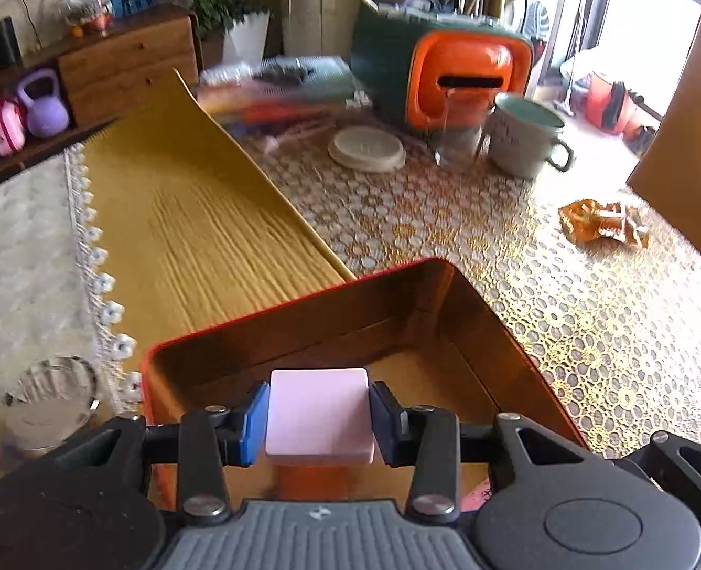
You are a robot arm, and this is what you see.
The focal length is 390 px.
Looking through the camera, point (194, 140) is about 37.6 centimeters away.
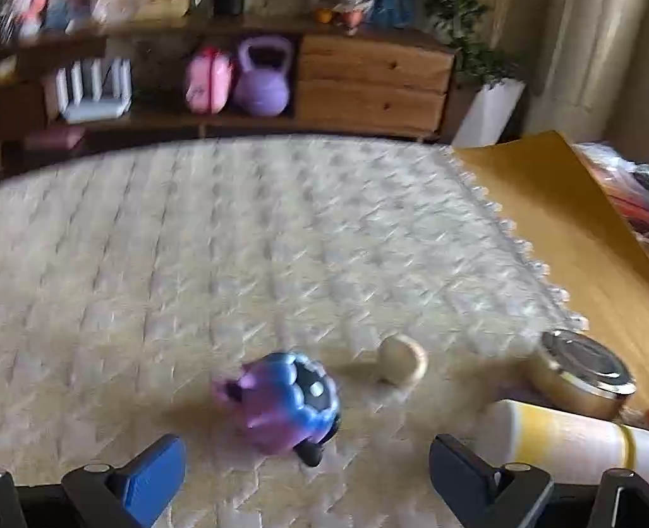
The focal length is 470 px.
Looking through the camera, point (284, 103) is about 149.0 centimeters away.
